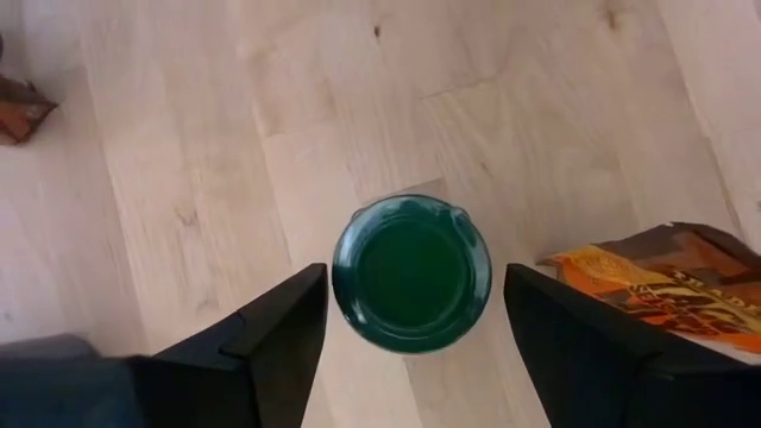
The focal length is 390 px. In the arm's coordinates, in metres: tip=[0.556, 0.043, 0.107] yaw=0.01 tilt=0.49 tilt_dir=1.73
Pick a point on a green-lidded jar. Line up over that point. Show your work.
Green-lidded jar: at (410, 257)
Where the gripper would land: (419, 284)
Offset right in the picture ≈ -0.002 m
Offset up in the picture ≈ 0.007 m
Picture right, in the arm's axes = (cos(yaw), sin(yaw)) = (cos(0.01), sin(0.01)) = (1.000, 0.010)
Picture up, in the arm's axes = (-sin(yaw), cos(yaw)) = (-0.010, 1.000)
Move = offset right · picture right + offset up · picture up = -0.002 · (1.000, 0.010) + 0.007 · (-0.010, 1.000) = (-0.002, 0.007) m
New position = tip + move = (0.556, 0.043) + (-0.002, 0.007) = (0.554, 0.050) m
Length of the move = √((-0.002)² + 0.007²) = 0.007 m
Lined up before moving (within 0.02 m)? 0.007 < 0.02, so yes
